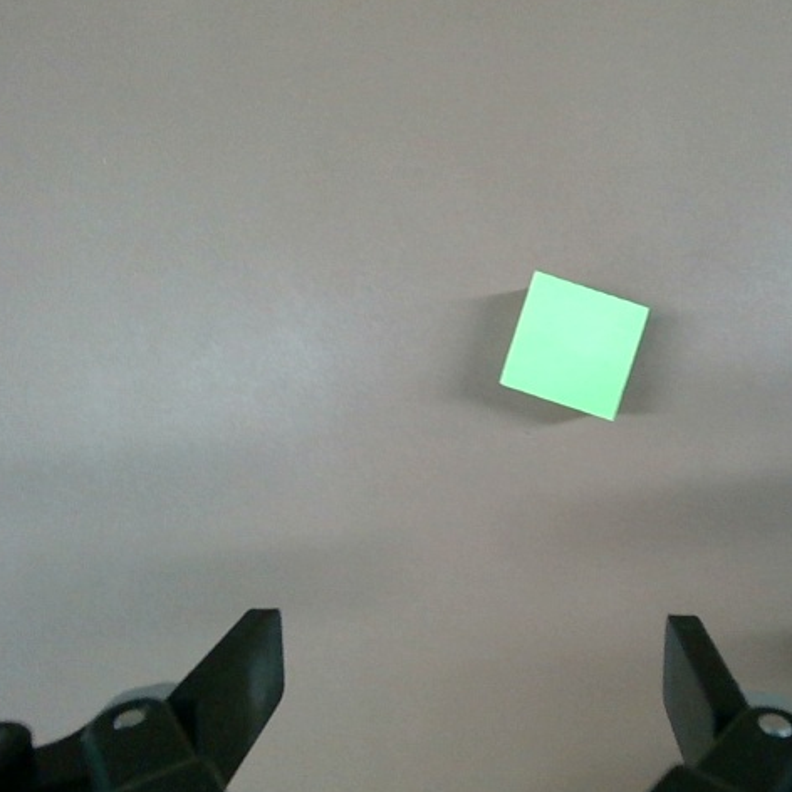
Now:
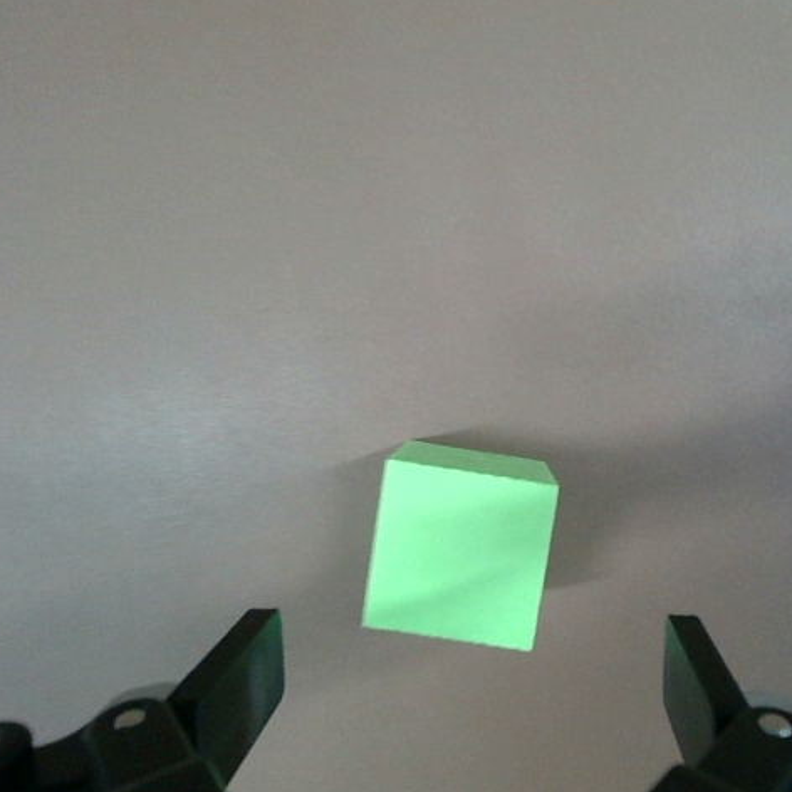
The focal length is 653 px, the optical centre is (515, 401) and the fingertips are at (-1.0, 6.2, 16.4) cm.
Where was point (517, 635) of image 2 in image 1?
[605, 405]
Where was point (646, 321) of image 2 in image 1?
[720, 227]
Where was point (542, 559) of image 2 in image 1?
[629, 359]
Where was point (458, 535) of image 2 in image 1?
[574, 330]
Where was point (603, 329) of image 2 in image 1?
[688, 228]
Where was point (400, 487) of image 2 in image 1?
[540, 290]
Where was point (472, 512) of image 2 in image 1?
[587, 316]
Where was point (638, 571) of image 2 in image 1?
[689, 409]
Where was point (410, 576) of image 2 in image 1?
[536, 353]
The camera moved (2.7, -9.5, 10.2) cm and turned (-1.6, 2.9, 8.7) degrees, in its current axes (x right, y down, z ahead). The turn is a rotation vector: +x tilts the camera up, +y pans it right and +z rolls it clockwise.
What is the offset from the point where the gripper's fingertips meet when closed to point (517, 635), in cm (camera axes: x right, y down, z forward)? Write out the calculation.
Same point in image 1: (605, 405)
Lens distortion: small
With the camera's turn undone = (605, 405) rotated by (1.6, -2.9, -8.7) degrees = (570, 376)
Disparity in y = 376 - 635 = -259 px
Pixels from centre = 376 - 401 = -25 px
Depth = (focal length · move down - pixels from centre · move ahead) / disparity = (653 · (-9.5) - (-25) · 10.2) / (-259) = (-6203.5 - (-255)) / (-259) = -5948.5 / (-259) = 23.0 cm
Right of the camera = (x - centre x) · depth / focal length = (517 - 515) · 23.0 / 653 = 0.1 cm
Down from the camera = (y - centre y) · depth / focal length = (635 - 401) · 23.0 / 653 = 8.2 cm
Offset = (right, down, depth) - fingertips = (0.1, 8.2, 23.0) - (-1.0, 6.2, 16.4) = (1.1, 2.0, 6.6) cm
Between the fingers? no
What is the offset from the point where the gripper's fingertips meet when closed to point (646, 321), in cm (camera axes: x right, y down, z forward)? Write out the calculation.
Same point in image 1: (720, 227)
Lens distortion: small
With the camera's turn undone = (720, 227) rotated by (1.6, -2.9, -8.7) degrees = (656, 183)
Disparity in y = 183 - 321 = -138 px
Pixels from centre = 183 - 401 = -218 px
Depth = (focal length · move down - pixels from centre · move ahead) / disparity = (653 · (-9.5) - (-218) · 10.2) / (-138) = (-6203.5 - (-2223.6)) / (-138) = -3979.9 / (-138) = 28.8 cm
Right of the camera = (x - centre x) · depth / focal length = (646 - 515) · 28.8 / 653 = 5.8 cm
Down from the camera = (y - centre y) · depth / focal length = (321 - 401) · 28.8 / 653 = -3.5 cm
Offset = (right, down, depth) - fingertips = (5.8, -3.5, 28.8) - (-1.0, 6.2, 16.4) = (6.8, -9.7, 12.4) cm
Between the fingers? no
